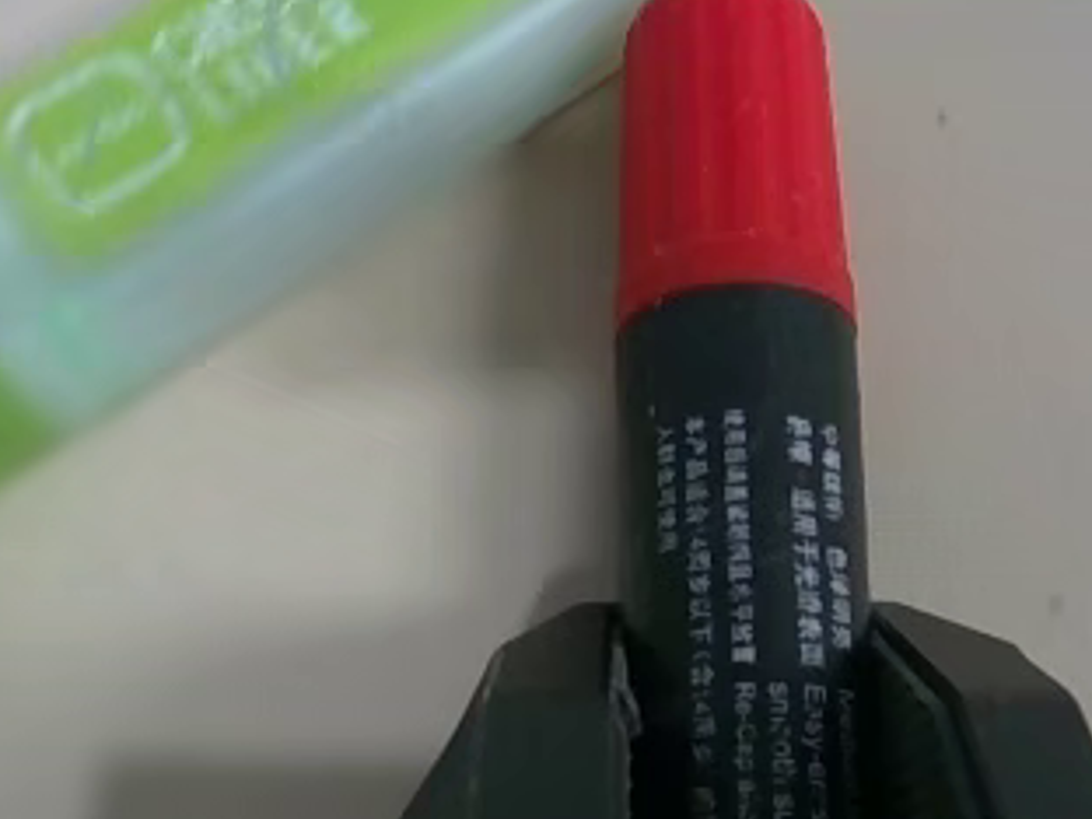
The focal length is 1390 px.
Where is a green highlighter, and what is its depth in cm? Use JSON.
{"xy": [131, 183], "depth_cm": 10.1}
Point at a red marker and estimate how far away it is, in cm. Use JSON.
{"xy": [743, 572], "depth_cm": 9.1}
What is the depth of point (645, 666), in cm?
9.1
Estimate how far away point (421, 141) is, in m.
0.109
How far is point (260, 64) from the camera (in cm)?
10.5
